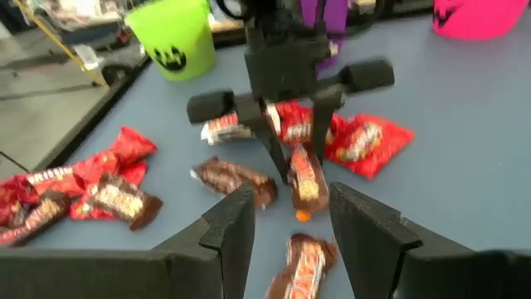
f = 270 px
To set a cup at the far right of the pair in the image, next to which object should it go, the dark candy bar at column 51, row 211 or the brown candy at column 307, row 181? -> The brown candy.
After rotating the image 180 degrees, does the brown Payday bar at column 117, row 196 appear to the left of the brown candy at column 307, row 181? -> No.
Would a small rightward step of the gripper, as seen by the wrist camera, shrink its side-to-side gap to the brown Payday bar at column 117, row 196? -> No.
